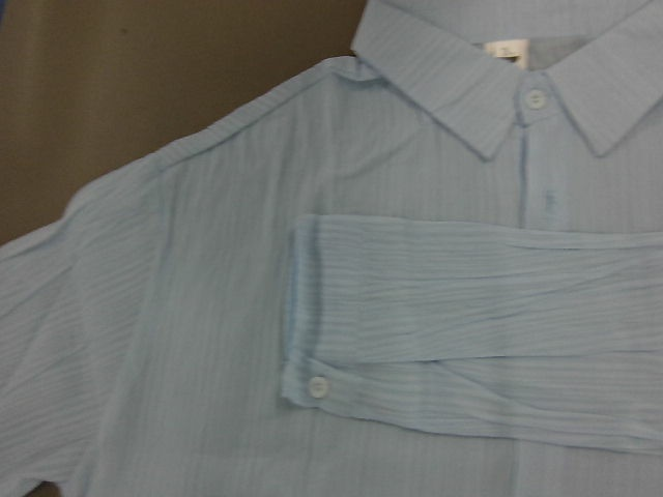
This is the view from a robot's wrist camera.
Operator: Give the depth of point (606, 181) relative to the camera. Round it.
Robot: 11 in
Operator: distance camera point (440, 275)
Round it.
Robot: 11 in
Operator: So how far away from us is point (422, 396) in this picture? Round it.
Robot: 11 in
Operator: distance from camera to point (396, 351)? Round it.
Robot: 11 in
Operator: how far away is point (140, 292) from the camera in this shot
Round it.
Robot: 13 in
Operator: I want to know how far point (484, 429) is from the camera. Round it.
Robot: 10 in
Operator: Say the depth of point (434, 420). Round it.
Robot: 11 in
